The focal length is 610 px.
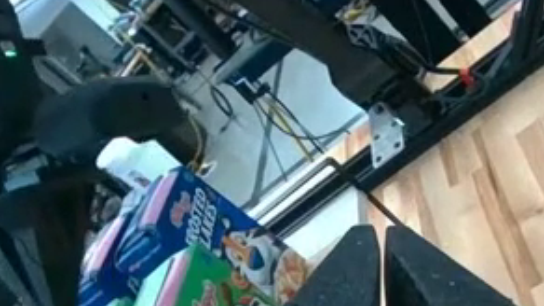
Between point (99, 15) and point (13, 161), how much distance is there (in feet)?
17.128

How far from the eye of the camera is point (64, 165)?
0.298 meters

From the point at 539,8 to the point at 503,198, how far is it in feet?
0.728

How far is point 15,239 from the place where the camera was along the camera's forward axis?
29.8 centimetres

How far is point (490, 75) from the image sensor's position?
680 millimetres

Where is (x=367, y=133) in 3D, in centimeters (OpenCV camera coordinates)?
(14.0, -2.8, 86.5)

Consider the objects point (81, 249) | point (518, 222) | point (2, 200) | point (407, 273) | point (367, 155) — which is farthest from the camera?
point (367, 155)

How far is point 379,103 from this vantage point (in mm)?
725

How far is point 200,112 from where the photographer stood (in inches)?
207.23

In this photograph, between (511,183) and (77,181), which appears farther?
(511,183)

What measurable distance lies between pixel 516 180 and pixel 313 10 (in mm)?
261

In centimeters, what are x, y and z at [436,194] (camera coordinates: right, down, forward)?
(18.1, 4.6, 64.7)

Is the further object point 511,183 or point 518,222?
point 511,183

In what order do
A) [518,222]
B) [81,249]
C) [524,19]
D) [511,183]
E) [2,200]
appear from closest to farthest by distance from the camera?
1. [2,200]
2. [81,249]
3. [518,222]
4. [511,183]
5. [524,19]

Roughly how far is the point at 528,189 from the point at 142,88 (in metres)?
0.402

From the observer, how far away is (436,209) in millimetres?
629

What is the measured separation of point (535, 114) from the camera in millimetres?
608

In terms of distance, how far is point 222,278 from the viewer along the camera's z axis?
11.76 inches

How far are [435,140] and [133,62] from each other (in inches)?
188.63

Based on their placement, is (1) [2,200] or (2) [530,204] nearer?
(1) [2,200]

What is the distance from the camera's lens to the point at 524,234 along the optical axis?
0.510m

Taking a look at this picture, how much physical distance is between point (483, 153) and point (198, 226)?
36.5 centimetres

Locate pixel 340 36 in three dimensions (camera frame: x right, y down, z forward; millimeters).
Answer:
(73, -123, 634)
